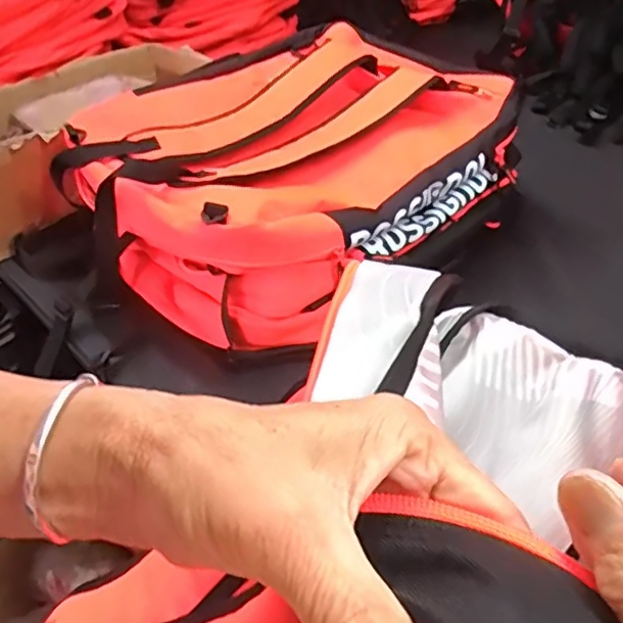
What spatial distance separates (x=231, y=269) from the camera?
2.002ft

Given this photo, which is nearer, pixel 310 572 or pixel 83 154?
pixel 310 572

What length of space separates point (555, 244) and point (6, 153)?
2.240ft

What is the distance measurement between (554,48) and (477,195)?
644 mm

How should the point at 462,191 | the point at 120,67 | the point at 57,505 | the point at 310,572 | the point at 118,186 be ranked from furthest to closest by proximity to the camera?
the point at 120,67, the point at 462,191, the point at 118,186, the point at 57,505, the point at 310,572

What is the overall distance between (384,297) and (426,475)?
15.2cm

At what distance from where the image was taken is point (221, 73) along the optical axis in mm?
857

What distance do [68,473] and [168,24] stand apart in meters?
1.07

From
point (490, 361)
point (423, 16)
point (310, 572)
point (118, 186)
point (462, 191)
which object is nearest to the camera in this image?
point (310, 572)

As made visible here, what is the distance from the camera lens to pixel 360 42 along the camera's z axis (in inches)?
36.54

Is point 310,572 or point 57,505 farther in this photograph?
point 57,505

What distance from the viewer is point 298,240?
59.6 cm

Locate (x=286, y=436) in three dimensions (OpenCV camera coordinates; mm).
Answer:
(-7, 36, 180)

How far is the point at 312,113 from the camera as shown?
2.563 ft

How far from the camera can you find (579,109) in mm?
1162

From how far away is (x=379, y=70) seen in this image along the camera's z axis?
0.85 m

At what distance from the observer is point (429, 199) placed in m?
0.68

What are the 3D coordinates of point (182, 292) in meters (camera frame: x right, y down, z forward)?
(-0.148, -0.022, 0.707)

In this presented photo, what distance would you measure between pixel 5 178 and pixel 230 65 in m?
0.33

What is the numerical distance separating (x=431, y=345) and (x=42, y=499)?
179 millimetres

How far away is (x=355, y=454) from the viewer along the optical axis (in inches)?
7.16

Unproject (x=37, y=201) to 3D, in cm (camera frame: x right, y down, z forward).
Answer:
(-35.5, -14.2, 80.1)

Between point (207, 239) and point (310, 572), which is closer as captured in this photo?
point (310, 572)
